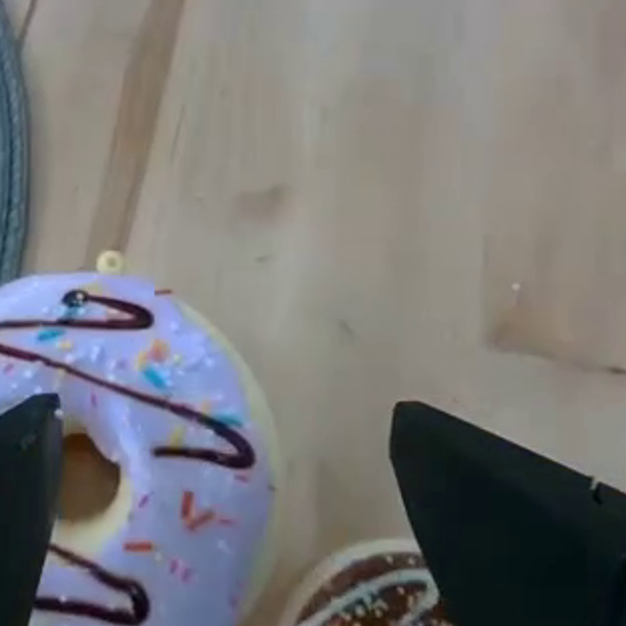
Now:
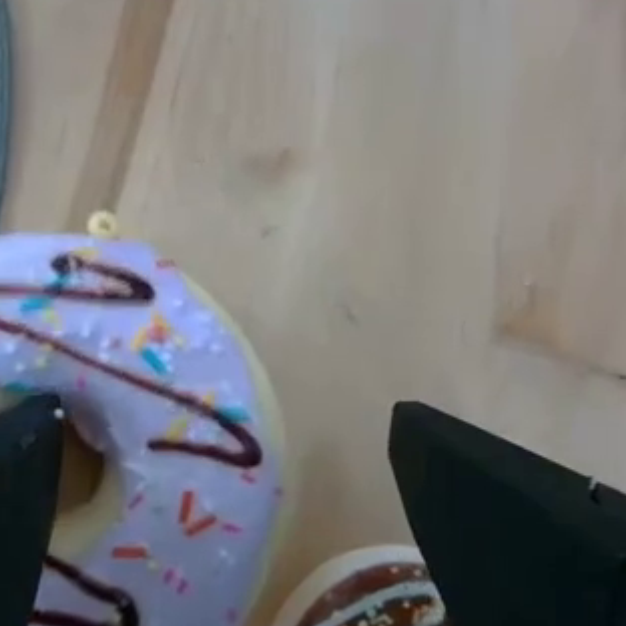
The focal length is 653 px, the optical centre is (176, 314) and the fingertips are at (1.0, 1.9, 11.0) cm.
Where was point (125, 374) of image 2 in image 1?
[129, 390]
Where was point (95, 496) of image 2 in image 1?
[114, 500]
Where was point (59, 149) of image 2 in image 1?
[74, 198]
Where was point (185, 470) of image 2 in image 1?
[185, 472]
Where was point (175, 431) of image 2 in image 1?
[175, 438]
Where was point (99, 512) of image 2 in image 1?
[113, 513]
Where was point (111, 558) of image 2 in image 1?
[123, 552]
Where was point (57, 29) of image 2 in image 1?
[67, 92]
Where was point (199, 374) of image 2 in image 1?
[195, 386]
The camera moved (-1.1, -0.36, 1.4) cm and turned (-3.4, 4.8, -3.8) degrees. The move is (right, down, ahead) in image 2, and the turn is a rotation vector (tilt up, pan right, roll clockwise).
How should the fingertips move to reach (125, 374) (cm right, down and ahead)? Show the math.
Same point in image 1: (129, 390)
Lens distortion: small
With the camera's turn undone = (129, 390) rotated by (3.4, -4.8, 3.8) degrees = (70, 346)
Disparity in x = 70 - 125 = -55 px
Pixels from centre = 70 - 176 = -106 px
Depth = (focal length * move right - pixels from centre * move ahead) / disparity = (653 * (-1.1) - (-106) * 1.4) / (-55) = (-718.3 - (-148.4)) / (-55) = -569.9 / (-55) = 10.4 cm
Right of the camera = (x - centre x) * depth / focal length = (125 - 176) * 10.4 / 653 = -0.8 cm
Down from the camera = (y - centre y) * depth / focal length = (374 - 314) * 10.4 / 653 = 1.0 cm
Offset = (right, down, depth) - fingertips = (-0.8, 1.0, 10.4) - (1.0, 1.9, 11.0) = (-1.8, -0.9, -0.6) cm
Would closing now pinch that exact spot? maybe
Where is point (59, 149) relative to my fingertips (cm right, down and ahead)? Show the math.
Same point in image 1: (74, 198)
Lens distortion: small
With the camera's turn undone = (74, 198) rotated by (3.4, -4.8, 3.8) degrees = (25, 147)
Disparity in x = 25 - 59 = -34 px
Pixels from centre = 25 - 176 = -151 px
Depth = (focal length * move right - pixels from centre * move ahead) / disparity = (653 * (-1.1) - (-151) * 1.4) / (-34) = (-718.3 - (-211.4)) / (-34) = -506.9 / (-34) = 14.9 cm
Right of the camera = (x - centre x) * depth / focal length = (59 - 176) * 14.9 / 653 = -2.7 cm
Down from the camera = (y - centre y) * depth / focal length = (149 - 314) * 14.9 / 653 = -3.8 cm
Offset = (right, down, depth) - fingertips = (-2.7, -3.8, 14.9) - (1.0, 1.9, 11.0) = (-3.7, -5.7, 3.9) cm
Would closing now pinch that exact spot? no
